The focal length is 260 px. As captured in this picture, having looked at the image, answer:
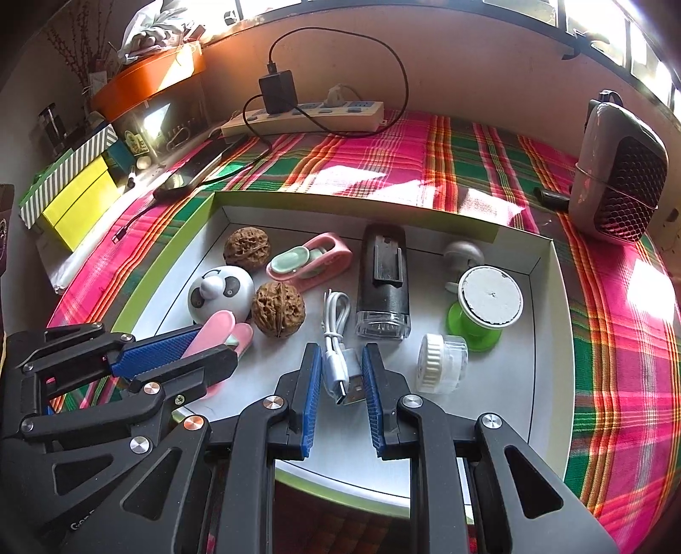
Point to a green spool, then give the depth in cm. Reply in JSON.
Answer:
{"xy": [482, 310], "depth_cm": 10.2}

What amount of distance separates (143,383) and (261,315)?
0.066 meters

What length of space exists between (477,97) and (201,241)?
42.4cm

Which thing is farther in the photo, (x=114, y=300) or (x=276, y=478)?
(x=114, y=300)

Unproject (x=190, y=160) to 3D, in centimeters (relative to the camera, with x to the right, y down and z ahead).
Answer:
(-21.2, -18.0, 30.2)

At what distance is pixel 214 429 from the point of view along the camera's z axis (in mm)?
67

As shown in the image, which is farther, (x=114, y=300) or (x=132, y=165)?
(x=132, y=165)

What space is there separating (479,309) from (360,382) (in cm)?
6.3

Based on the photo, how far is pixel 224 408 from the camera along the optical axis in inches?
4.67

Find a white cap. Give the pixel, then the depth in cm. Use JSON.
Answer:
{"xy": [440, 362], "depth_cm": 9.7}

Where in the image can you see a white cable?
[338,341]

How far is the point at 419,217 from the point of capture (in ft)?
0.475

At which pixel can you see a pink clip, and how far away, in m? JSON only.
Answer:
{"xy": [309, 260], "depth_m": 0.144}

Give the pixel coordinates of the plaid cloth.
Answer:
(618, 341)

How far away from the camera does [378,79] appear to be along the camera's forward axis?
1.058 ft

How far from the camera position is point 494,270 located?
0.112m

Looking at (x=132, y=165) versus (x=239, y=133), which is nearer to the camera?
(x=239, y=133)

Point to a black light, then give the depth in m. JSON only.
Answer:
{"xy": [385, 281], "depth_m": 0.127}

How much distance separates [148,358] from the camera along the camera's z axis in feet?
0.322

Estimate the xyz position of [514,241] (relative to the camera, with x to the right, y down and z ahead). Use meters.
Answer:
(0.104, -0.026, 0.128)

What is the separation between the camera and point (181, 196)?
25.7cm

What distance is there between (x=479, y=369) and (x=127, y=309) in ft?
0.673

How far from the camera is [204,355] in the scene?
0.337 ft
